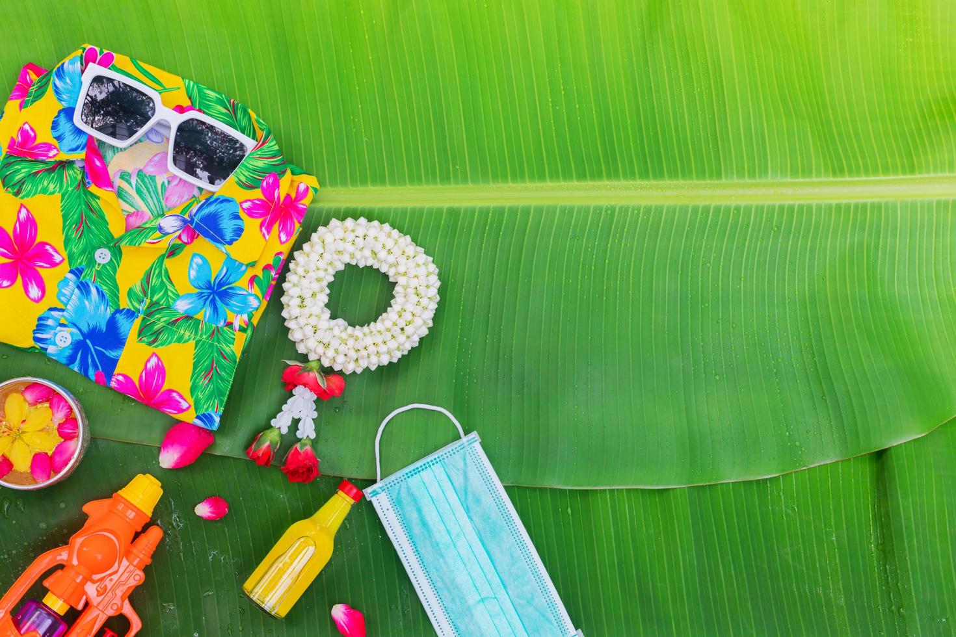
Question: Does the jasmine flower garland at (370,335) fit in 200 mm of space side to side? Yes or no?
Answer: yes

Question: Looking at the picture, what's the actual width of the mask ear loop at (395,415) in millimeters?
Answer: 62 mm

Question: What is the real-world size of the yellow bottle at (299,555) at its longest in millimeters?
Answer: 117 mm

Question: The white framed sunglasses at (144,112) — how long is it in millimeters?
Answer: 132 mm

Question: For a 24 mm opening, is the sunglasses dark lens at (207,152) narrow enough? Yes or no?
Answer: no

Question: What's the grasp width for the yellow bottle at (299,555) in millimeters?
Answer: 39 mm

